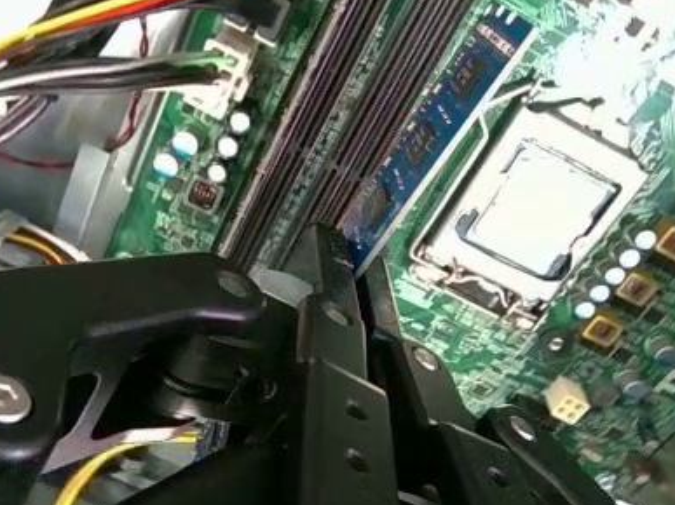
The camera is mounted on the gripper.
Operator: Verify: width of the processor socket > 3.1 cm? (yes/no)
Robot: Yes
